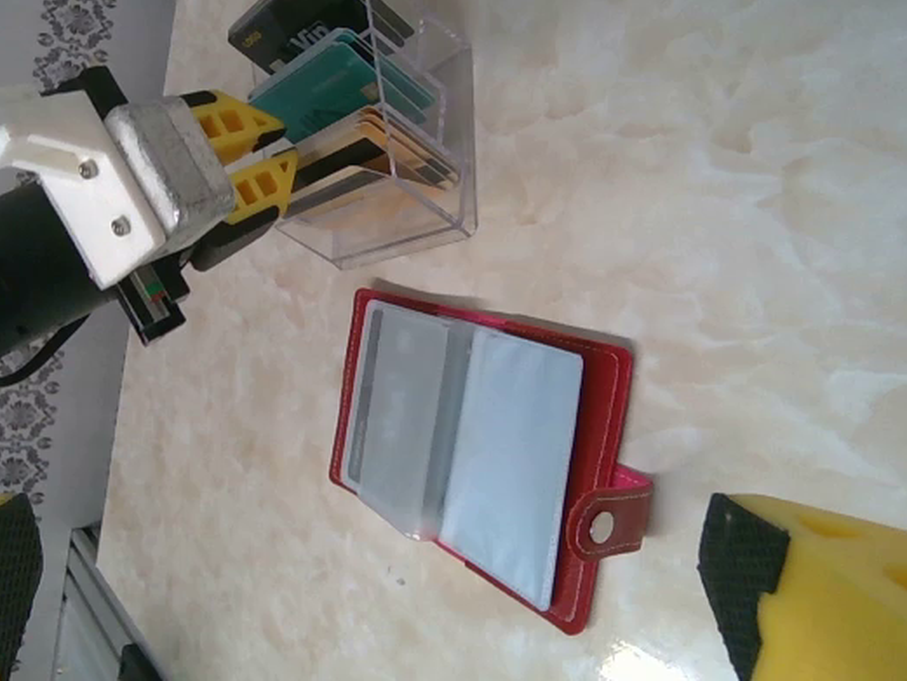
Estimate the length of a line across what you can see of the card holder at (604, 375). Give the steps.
Actual size ≈ 10.1 cm
Opposite edges: (464, 561), (521, 324)
Size in the image = √((521 - 464)² + (561 - 324)²) = 244 px
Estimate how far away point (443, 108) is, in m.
0.313
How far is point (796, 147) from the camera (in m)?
0.205
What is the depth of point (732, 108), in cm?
22.2
